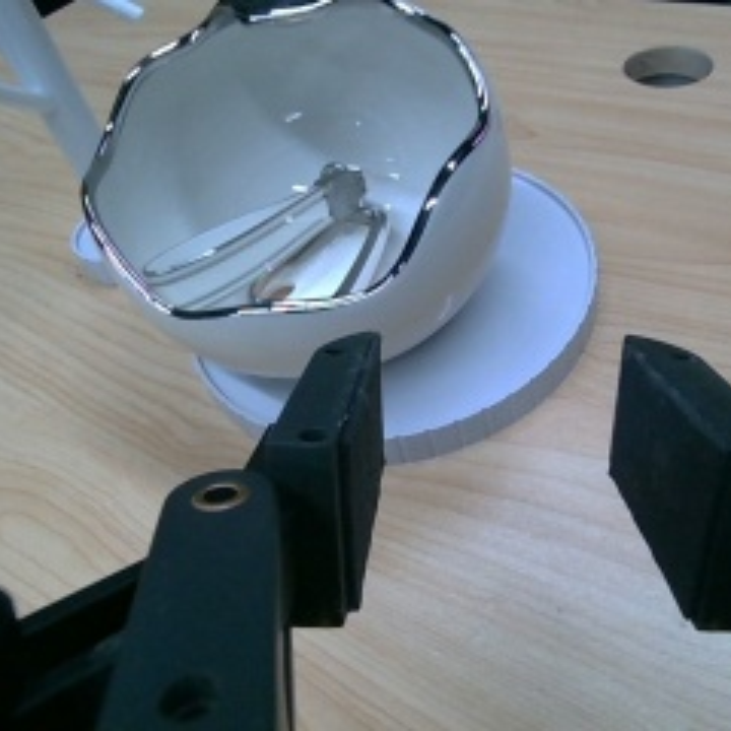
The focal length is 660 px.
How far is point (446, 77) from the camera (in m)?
0.213
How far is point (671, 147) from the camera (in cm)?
32.6
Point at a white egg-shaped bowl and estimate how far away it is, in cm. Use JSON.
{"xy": [296, 92], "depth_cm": 25.5}
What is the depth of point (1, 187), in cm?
39.7
